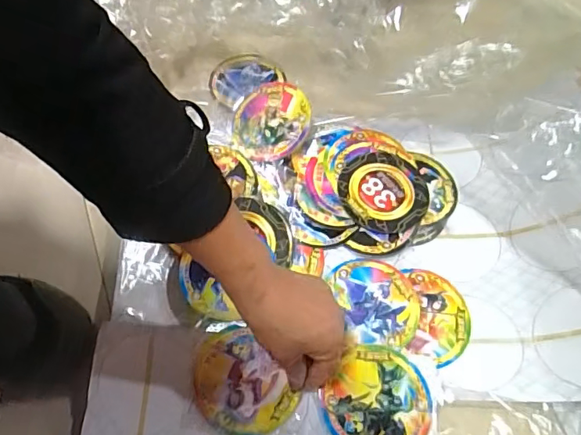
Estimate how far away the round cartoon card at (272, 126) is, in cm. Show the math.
Edge pixels: (272, 81), (272, 163)
True size ≈ 9.5 cm
Size in pixels = 163 - 81 = 82 px
Focal length ≈ 500 px
Depth = focal length · true size / size in pixels = 500 · 9.5 / 82 = 57.9 cm
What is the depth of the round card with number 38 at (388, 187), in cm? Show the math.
Edge pixels: (337, 191), (428, 191)
True size ≈ 9.8 cm
Size in pixels = 428 - 337 = 91 px
Depth = focal length · true size / size in pixels = 500 · 9.8 / 91 = 53.8 cm
